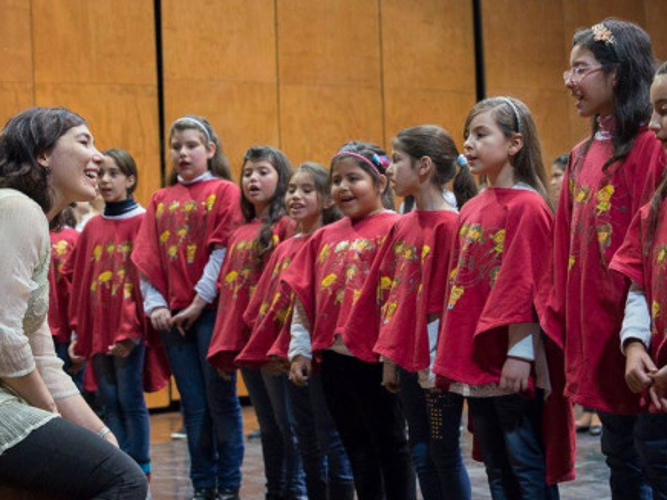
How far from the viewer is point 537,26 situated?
27.4 feet

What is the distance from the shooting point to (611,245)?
2.63 metres

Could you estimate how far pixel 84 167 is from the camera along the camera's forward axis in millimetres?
2715

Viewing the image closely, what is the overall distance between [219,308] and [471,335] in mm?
1631

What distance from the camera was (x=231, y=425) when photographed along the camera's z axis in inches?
170

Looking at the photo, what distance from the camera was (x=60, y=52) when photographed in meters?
7.21

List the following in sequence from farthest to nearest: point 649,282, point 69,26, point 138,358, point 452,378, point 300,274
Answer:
point 69,26 → point 138,358 → point 300,274 → point 452,378 → point 649,282

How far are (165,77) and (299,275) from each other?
4.00 metres

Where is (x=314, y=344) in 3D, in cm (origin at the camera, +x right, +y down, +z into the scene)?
(-6, 32, 366)

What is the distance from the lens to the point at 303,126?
780cm

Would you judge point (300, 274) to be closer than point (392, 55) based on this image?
Yes

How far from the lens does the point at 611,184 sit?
105 inches

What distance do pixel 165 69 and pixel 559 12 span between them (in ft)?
10.2

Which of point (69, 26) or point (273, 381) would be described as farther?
point (69, 26)

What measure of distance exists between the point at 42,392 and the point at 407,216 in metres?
1.43

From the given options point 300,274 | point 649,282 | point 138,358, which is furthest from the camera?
point 138,358

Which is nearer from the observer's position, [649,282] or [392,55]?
[649,282]

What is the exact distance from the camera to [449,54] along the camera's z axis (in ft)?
26.9

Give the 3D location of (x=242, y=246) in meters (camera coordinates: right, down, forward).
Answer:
(-0.36, -0.01, 4.37)

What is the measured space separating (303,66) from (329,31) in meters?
0.33

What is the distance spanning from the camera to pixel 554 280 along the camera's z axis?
2.82 metres

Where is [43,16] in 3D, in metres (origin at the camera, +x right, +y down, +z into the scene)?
(-1.89, -1.53, 7.16)

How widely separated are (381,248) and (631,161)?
107 centimetres
